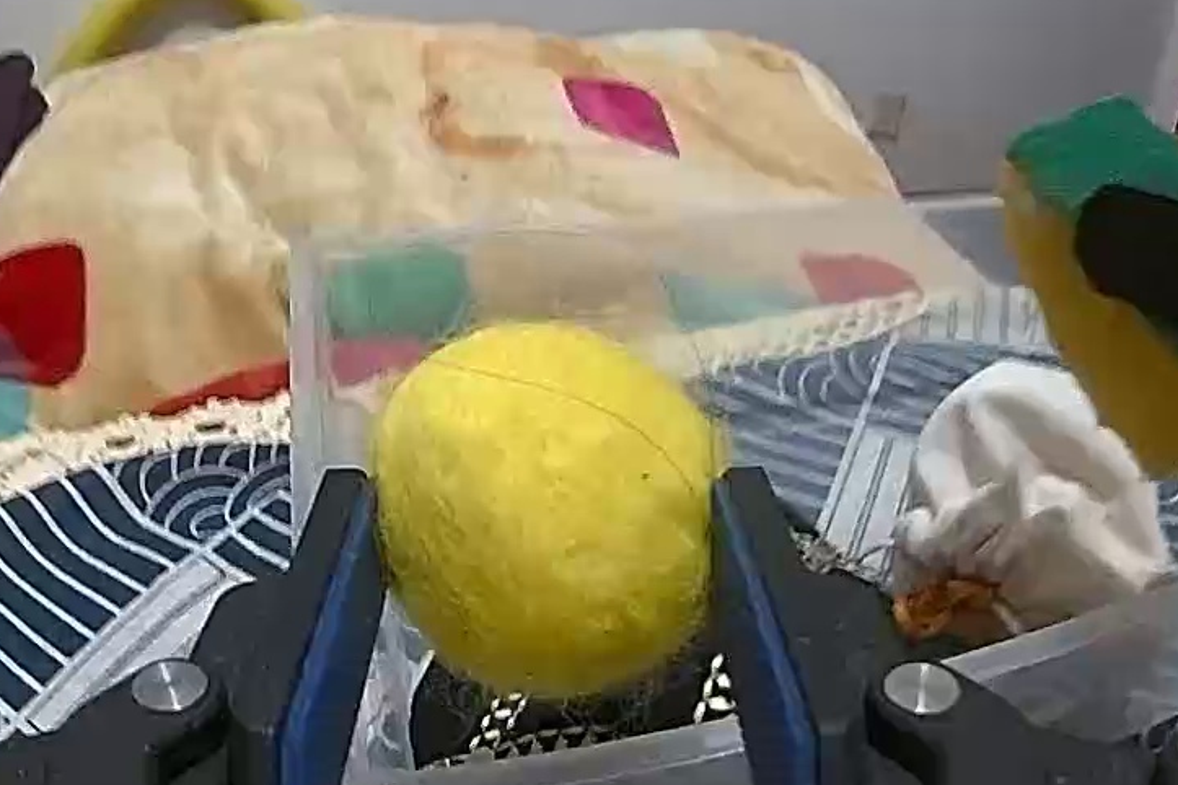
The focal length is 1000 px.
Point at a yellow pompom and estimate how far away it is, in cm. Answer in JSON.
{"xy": [545, 476], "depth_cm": 10.9}
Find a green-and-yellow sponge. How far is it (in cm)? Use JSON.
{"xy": [1169, 403], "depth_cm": 13.8}
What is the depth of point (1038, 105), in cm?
207.2
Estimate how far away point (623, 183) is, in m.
0.682
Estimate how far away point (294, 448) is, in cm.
18.7
